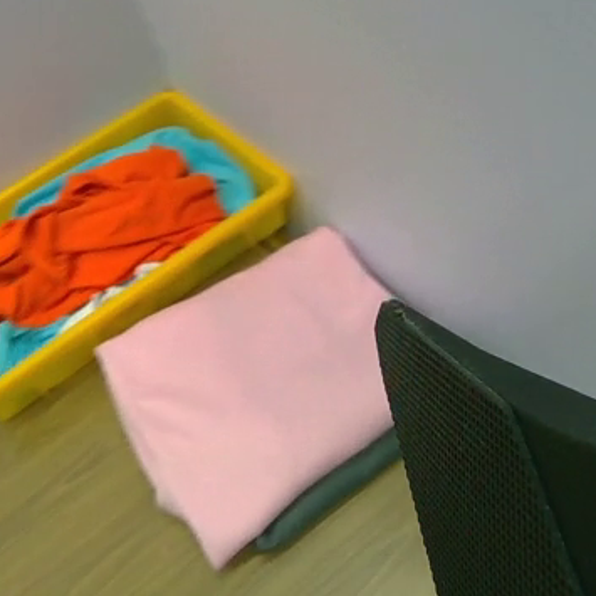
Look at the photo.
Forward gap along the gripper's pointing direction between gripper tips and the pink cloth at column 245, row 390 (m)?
0.164 meters
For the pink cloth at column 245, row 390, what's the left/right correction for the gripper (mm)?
right by 38 millimeters
